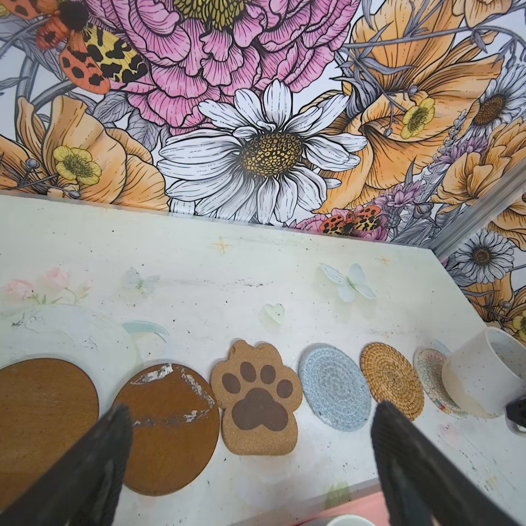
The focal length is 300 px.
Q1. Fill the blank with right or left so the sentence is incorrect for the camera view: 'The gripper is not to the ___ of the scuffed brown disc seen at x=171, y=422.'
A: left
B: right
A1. B

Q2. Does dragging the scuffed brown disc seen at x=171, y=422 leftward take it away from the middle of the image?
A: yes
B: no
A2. A

